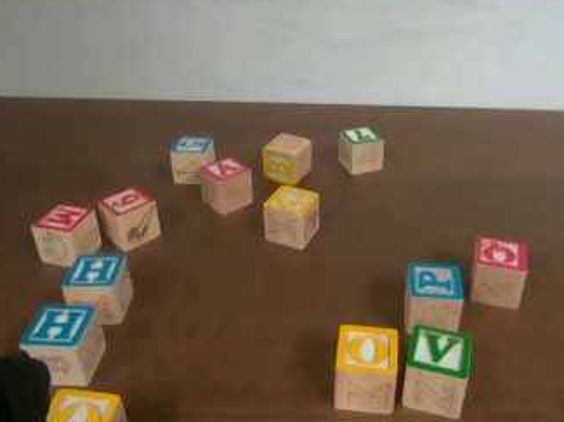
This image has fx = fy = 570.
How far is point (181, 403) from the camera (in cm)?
28.7
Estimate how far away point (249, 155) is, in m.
0.522
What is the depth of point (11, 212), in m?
0.436
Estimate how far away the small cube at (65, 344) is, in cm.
28.8
